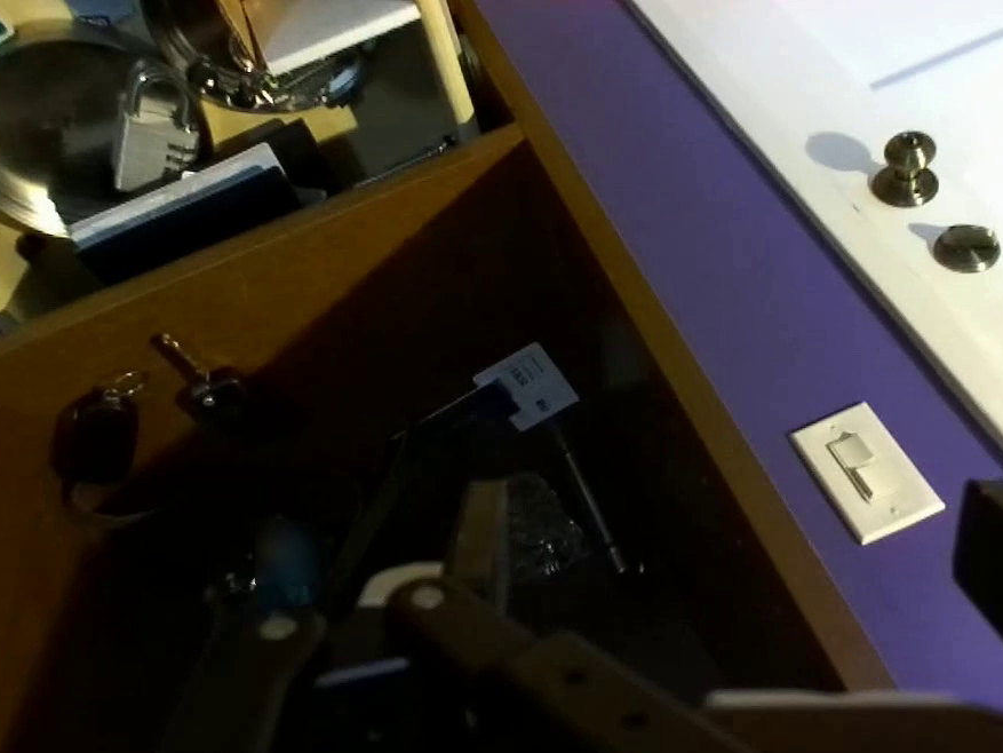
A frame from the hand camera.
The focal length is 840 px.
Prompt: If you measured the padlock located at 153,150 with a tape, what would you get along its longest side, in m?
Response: 0.065 m

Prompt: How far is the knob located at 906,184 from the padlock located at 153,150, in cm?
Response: 76.6 cm

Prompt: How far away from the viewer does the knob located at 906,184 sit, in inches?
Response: 36.7 in

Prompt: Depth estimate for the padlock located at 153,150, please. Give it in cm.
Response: 48.5 cm

